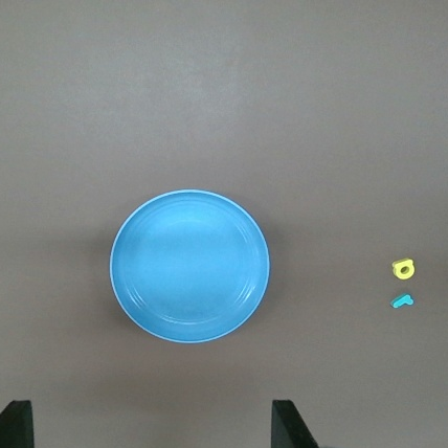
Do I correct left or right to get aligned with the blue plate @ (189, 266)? right
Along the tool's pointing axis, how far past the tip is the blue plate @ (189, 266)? about 36.2 cm
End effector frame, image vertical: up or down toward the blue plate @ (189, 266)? up
